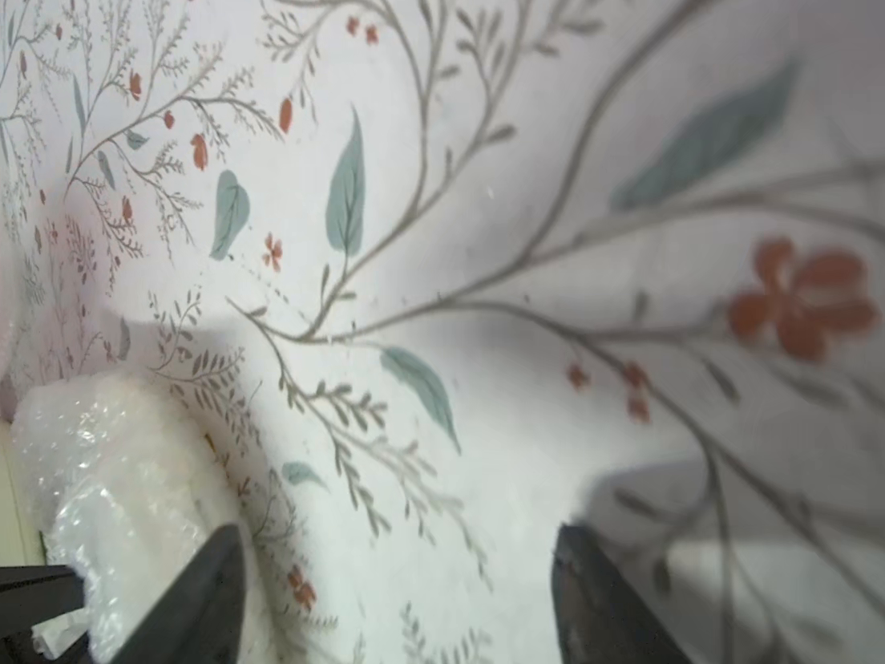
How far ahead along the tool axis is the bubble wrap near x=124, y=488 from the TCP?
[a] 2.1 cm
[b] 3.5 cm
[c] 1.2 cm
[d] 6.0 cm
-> d
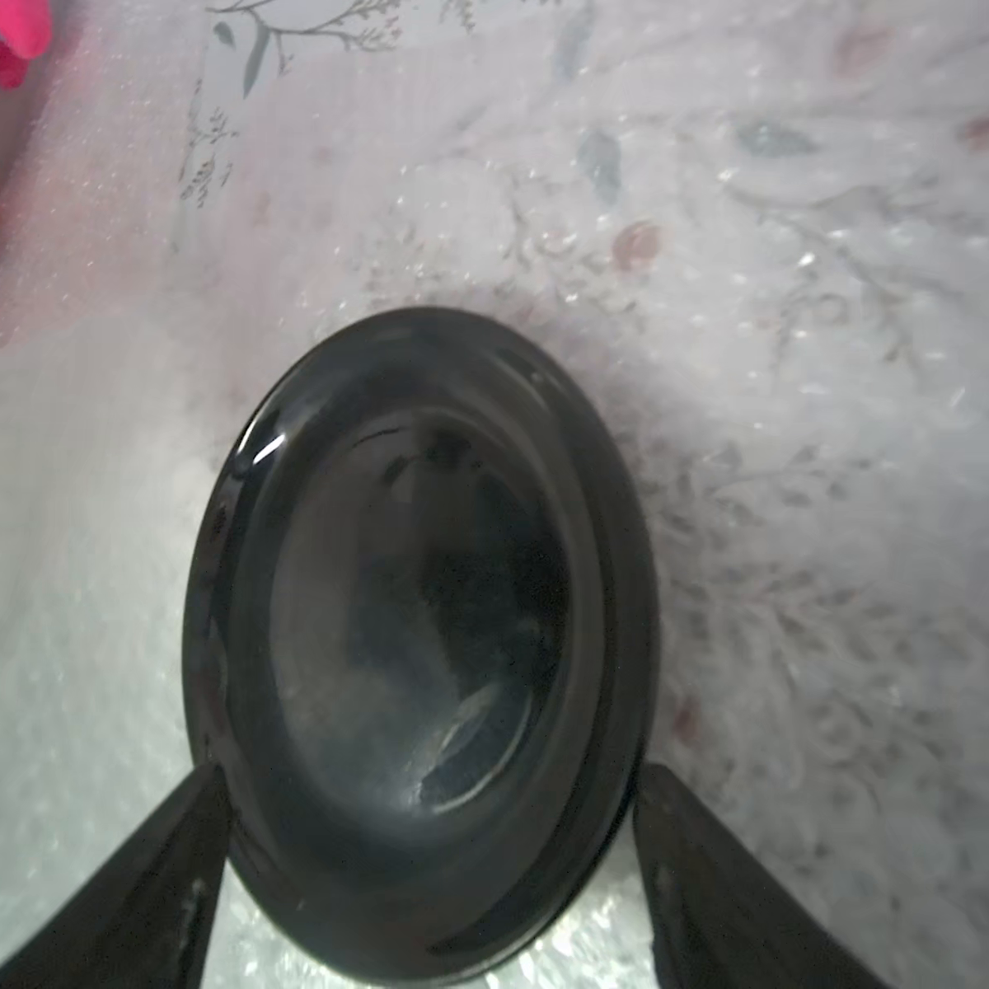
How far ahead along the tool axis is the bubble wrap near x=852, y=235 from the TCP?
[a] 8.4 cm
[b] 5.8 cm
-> b
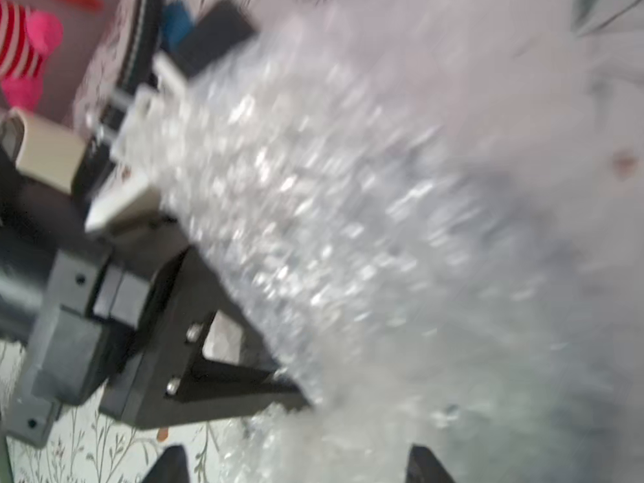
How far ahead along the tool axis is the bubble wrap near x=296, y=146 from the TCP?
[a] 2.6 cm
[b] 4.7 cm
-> b
